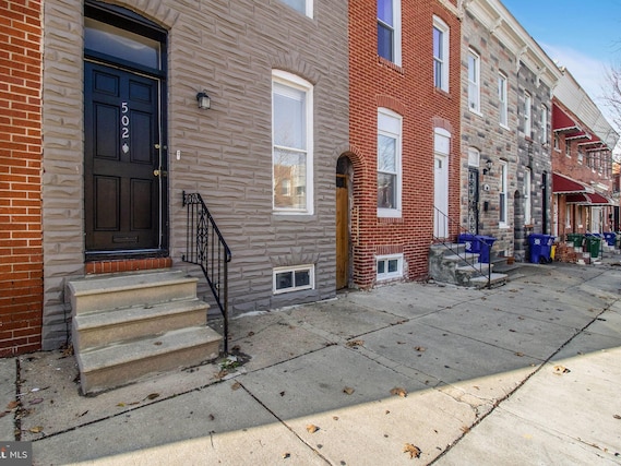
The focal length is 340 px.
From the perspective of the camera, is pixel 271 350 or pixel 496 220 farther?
pixel 496 220

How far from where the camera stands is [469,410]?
8.84ft

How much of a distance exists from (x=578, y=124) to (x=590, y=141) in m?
2.32

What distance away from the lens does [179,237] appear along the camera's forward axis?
165 inches

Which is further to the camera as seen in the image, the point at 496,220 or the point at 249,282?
the point at 496,220

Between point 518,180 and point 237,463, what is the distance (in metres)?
13.5

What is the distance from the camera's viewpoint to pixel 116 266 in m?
3.71

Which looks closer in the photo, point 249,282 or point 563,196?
point 249,282

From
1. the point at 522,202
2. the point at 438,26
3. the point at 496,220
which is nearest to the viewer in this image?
the point at 438,26

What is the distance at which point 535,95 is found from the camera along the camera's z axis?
13.9 metres

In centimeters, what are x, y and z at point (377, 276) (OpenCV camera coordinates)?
(135, 89, 699)

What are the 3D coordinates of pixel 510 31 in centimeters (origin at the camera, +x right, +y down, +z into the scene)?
(663, -671, 1148)

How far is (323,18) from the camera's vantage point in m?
5.90

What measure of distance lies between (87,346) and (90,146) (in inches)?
85.9

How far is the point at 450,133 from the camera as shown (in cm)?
899

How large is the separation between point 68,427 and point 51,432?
89 millimetres

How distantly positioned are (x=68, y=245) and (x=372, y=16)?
22.0ft

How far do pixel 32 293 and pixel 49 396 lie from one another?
1.20 metres

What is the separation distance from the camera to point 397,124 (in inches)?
295

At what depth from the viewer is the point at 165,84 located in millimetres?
4301

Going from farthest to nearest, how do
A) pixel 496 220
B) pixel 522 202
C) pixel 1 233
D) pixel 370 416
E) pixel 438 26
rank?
pixel 522 202
pixel 496 220
pixel 438 26
pixel 1 233
pixel 370 416

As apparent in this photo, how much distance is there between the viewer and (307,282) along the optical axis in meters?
5.75

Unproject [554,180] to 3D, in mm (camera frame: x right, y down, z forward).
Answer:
(10918, -2341, 15469)
